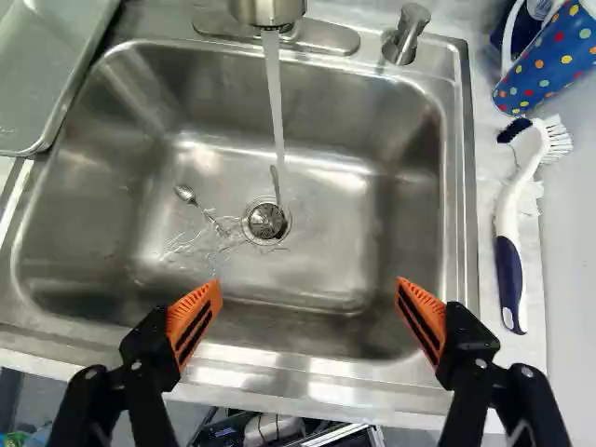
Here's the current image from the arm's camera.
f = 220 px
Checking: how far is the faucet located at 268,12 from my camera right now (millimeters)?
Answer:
Approx. 135 mm.
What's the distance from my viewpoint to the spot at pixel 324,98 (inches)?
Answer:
Approx. 15.3 in.
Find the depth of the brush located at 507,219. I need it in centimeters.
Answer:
Approx. 29.0 cm.
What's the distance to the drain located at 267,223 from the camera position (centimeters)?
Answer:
Approx. 51.2 cm.
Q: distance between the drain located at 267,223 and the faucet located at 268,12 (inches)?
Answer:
Approx. 15.7 in.
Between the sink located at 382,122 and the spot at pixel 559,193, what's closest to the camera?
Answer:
The spot at pixel 559,193.
